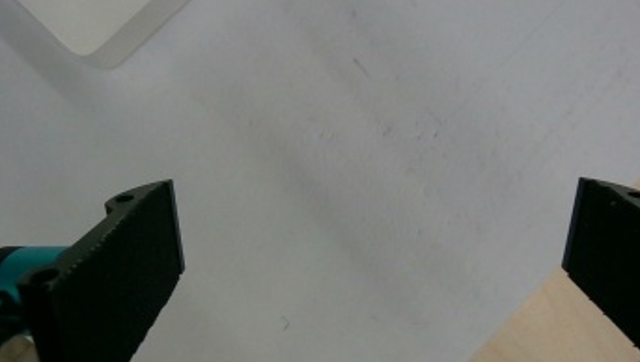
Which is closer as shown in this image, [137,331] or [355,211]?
[137,331]

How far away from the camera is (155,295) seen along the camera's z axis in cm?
8.9

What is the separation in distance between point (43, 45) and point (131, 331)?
200mm

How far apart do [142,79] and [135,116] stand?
0.021 metres

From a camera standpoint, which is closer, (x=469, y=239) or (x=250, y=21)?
(x=250, y=21)

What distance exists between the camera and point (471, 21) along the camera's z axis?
0.239m

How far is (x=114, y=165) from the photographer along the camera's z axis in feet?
0.725

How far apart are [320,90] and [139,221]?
0.165 meters

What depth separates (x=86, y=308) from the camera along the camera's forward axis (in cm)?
6.5

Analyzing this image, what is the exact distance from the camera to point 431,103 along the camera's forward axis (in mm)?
240

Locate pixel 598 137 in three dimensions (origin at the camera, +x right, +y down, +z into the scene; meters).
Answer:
(0.179, -0.028, 0.255)

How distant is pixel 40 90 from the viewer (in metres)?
0.214

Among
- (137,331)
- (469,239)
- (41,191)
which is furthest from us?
(469,239)

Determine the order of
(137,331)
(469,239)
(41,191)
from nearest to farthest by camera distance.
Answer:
(137,331) → (41,191) → (469,239)

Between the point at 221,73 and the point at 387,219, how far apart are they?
127 mm

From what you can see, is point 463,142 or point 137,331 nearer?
point 137,331

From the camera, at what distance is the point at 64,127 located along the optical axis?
217mm

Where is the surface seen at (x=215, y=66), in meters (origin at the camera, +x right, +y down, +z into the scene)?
(-0.058, -0.064, 0.223)

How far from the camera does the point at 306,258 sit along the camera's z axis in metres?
0.237

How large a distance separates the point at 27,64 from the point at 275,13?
0.133 meters

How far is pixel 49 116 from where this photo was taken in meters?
0.215

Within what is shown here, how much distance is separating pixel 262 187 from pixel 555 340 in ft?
0.732

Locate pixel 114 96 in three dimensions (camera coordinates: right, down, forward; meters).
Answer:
(-0.110, -0.046, 0.218)
